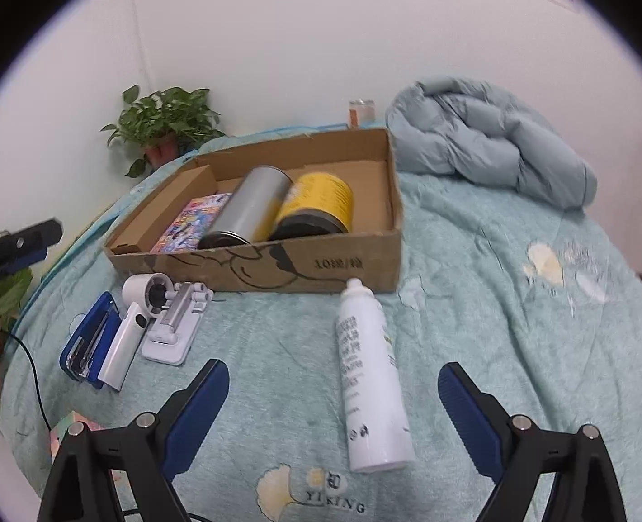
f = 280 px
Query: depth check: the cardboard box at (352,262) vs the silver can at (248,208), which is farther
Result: The silver can.
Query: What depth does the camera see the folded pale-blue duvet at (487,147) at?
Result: 400 mm.
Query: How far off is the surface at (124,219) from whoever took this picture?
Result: 406 mm.
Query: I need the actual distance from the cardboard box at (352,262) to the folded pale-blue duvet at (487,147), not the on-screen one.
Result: 361 mm.
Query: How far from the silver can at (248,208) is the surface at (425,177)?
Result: 334 mm.
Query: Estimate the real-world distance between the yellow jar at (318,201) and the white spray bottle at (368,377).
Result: 177 mm.
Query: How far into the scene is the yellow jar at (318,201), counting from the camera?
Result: 279 mm.
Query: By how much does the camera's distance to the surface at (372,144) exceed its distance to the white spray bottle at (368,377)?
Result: 327 mm.
